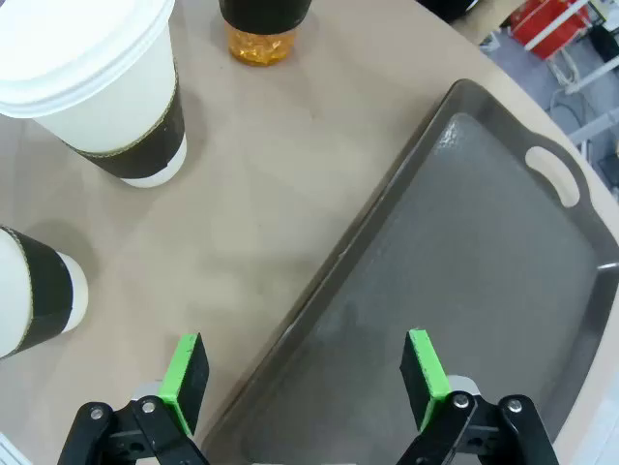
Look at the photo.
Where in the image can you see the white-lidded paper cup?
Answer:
column 96, row 87
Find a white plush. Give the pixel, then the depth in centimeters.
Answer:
I can't tell, because I don't see any white plush.
